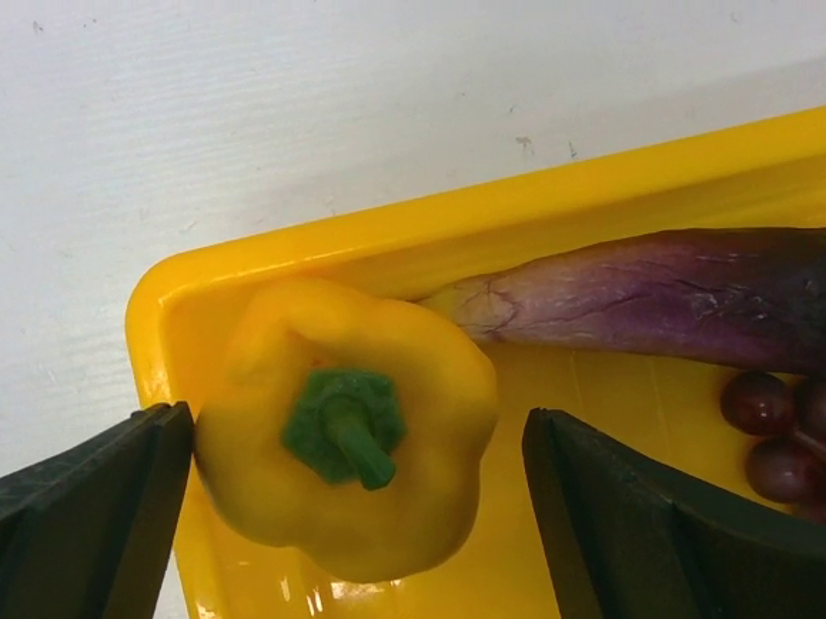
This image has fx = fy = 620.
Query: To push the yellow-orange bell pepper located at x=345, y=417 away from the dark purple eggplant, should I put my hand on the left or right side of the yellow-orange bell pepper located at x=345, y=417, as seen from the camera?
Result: Right.
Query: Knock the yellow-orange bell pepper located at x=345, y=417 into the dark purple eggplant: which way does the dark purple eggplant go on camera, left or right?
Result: Right.
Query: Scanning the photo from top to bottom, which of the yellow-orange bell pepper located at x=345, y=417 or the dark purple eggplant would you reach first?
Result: The dark purple eggplant.
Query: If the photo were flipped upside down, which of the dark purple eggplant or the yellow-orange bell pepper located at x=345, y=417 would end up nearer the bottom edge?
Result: The dark purple eggplant.
